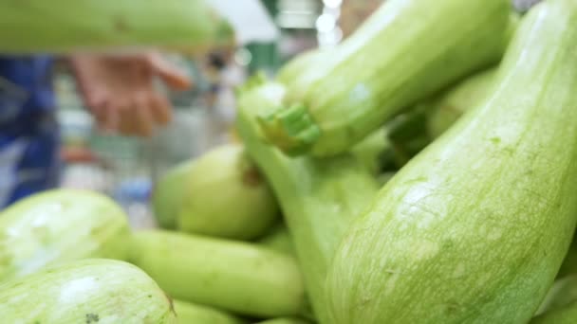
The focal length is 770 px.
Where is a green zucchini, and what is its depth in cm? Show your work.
Pixel: (221, 272)
Endpoints: (130, 249), (303, 295)
Size in pixels = sqrt((303 - 130)^2 + (295 - 249)^2) = 179 px
Real size ≈ 14.0 cm
Depth = focal length * real size / size in pixels = 770 * 14.0 / 179 = 60.2 cm
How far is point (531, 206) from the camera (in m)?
0.494
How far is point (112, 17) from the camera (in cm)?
71.0
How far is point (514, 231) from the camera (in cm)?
48.7
